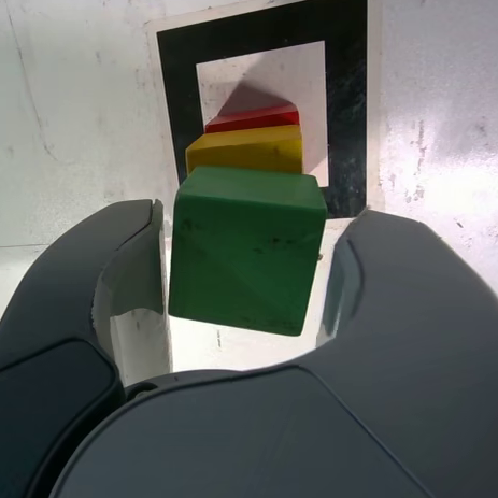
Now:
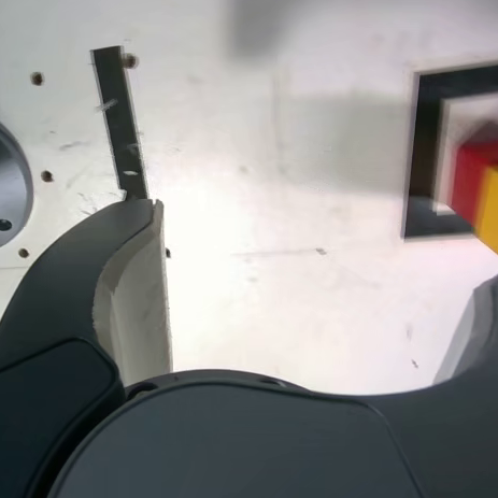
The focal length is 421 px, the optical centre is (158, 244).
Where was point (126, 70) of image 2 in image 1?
out of view
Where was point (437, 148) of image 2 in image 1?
[197, 119]
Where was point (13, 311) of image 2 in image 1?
on the gripper
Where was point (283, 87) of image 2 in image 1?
[27, 56]
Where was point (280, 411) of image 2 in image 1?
on the gripper
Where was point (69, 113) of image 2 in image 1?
out of view
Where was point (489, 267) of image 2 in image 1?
hidden
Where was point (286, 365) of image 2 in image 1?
hidden
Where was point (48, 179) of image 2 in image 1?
out of view
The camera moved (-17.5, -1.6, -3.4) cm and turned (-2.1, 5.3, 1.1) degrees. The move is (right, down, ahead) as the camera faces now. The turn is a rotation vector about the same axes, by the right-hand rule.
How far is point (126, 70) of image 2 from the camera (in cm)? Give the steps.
In image 1: out of view, so can't triangulate
Depth ≈ 26.9 cm
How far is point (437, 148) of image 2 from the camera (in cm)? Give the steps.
In image 1: (197, 119)
Lens distortion: small
Without the rotation = (197, 119) rotated by (2.1, -5.3, -1.1) degrees = (156, 102)
Shift in x = 156 − 437 = -281 px
Pixels from centre = 156 − 158 = -2 px
Depth = (focal length × move right − pixels from centre × move ahead) / shift = (421 × (-17.5) − (-2) × (-3.4)) / (-281) = (-7367.5 − 6.8) / (-281) = -7374.3 / (-281) = 26.2 cm
